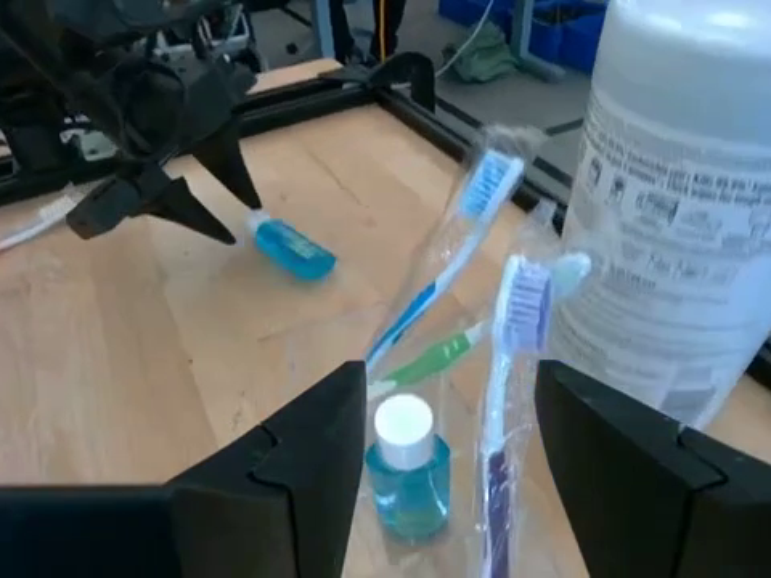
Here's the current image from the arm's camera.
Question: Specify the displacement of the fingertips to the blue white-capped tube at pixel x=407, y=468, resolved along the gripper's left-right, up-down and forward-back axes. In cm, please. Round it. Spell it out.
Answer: Left one centimetre, down eight centimetres, forward seven centimetres

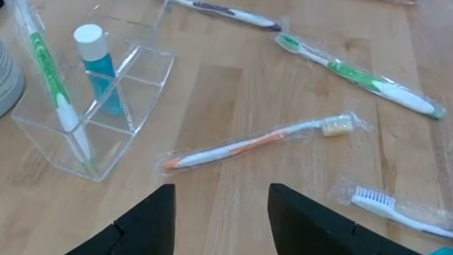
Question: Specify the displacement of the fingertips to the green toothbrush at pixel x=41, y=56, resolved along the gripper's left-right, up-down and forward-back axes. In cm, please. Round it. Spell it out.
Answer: Left thirteen centimetres, up three centimetres, forward sixteen centimetres

